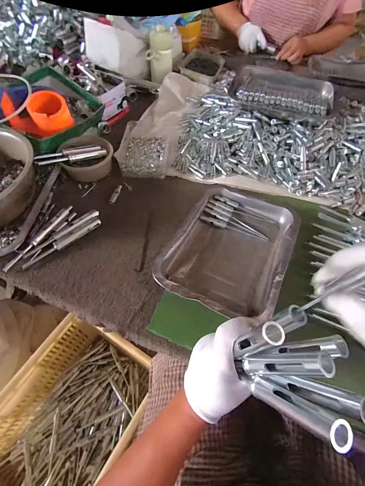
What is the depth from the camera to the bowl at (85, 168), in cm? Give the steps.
Edge pixels: (57, 151), (113, 151)
Actual size across the view: about 12.3 cm
Apparent size = 113 - 57 = 56 px
Focal length: about 230 px
Distance = focal length * actual size / apparent size = 230 * 12.3 / 56 = 50.5 cm
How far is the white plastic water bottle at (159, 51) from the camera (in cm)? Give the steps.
Edge pixels: (160, 25), (159, 84)
Actual size across the view: about 18.2 cm
Apparent size = sqrt((160 - 159)^2 + (84 - 25)^2) = 59 px
Distance = focal length * actual size / apparent size = 230 * 18.2 / 59 = 70.9 cm
